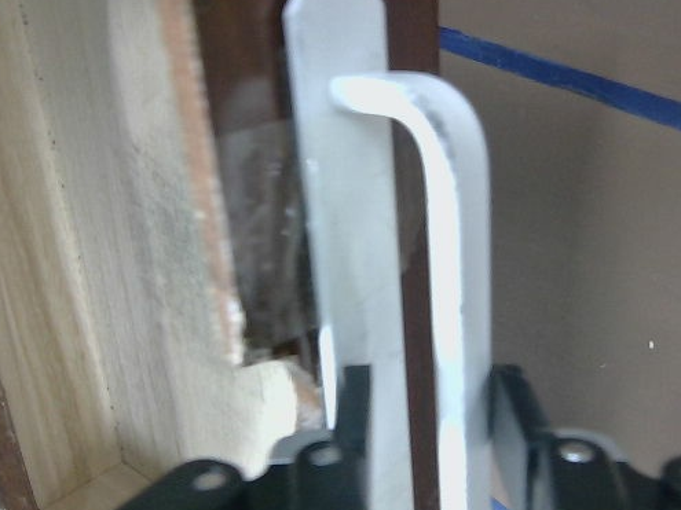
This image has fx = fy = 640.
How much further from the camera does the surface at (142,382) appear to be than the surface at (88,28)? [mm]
73 mm
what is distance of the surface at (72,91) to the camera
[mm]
292 mm
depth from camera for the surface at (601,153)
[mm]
255 mm
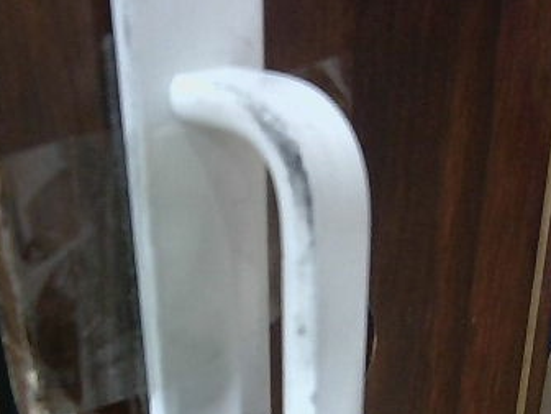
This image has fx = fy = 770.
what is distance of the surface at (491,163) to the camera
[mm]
218 mm
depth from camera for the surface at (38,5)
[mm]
116 mm
